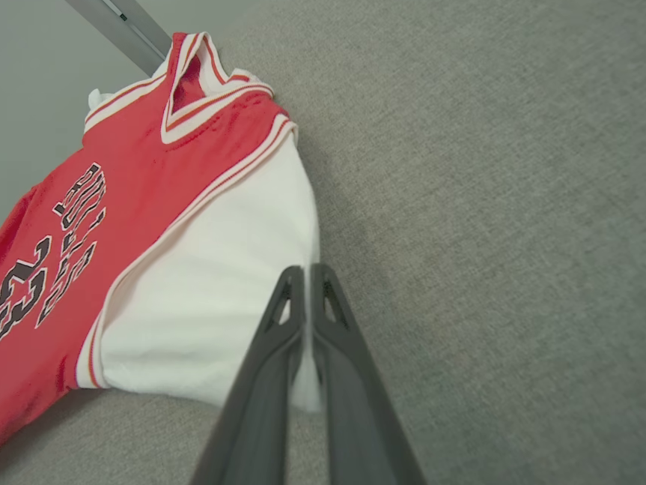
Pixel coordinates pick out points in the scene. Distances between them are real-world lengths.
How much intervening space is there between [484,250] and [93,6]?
676 millimetres

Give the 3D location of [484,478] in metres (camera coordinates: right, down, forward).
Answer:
(0.047, 0.068, 0.108)

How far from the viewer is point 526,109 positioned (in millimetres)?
147

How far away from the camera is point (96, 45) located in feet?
1.84

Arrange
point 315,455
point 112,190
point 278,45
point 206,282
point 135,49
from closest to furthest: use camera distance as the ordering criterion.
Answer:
point 315,455 < point 206,282 < point 112,190 < point 278,45 < point 135,49

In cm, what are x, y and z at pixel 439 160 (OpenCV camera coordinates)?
(4.7, -3.4, 15.5)

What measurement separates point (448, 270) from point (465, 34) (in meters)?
0.12

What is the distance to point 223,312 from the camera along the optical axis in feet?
0.46

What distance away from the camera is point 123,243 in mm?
198

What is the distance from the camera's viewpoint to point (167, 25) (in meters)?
0.58

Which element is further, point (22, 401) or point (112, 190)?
point (112, 190)

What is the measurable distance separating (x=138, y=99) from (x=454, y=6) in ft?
0.76

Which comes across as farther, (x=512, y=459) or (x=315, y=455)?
(x=315, y=455)

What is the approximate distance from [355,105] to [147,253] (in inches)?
5.10

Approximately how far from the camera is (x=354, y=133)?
0.18 m

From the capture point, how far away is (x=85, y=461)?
0.17 meters

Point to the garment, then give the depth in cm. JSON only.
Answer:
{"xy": [63, 262], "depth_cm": 22.7}

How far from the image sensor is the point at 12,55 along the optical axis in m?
0.53
